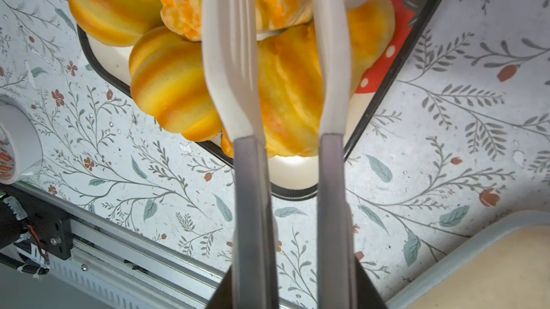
I want a half-size crop that includes the pale beige oblong block seen at x=525, y=289. Which half do I discard, right or left?
left
Suppose a robot drags the pale beige oblong block seen at x=525, y=289 a little to the left. Relative to the image, is that away from the centre or toward the centre?
toward the centre
